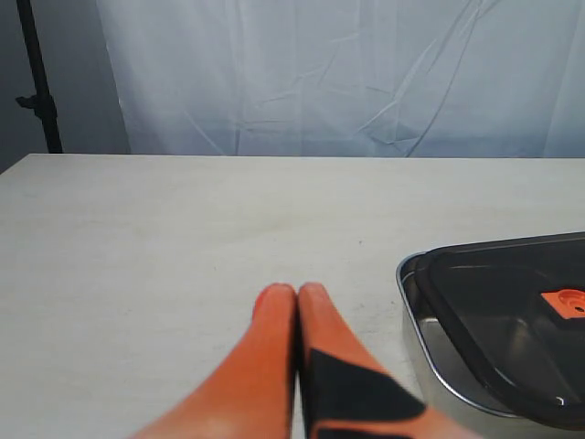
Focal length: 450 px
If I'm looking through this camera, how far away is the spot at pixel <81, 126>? 0.795 meters
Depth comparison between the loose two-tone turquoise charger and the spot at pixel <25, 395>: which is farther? not in the image
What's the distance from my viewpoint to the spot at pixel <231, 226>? 0.529 meters
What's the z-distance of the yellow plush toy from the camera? not in the image
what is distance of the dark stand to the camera 0.729 meters
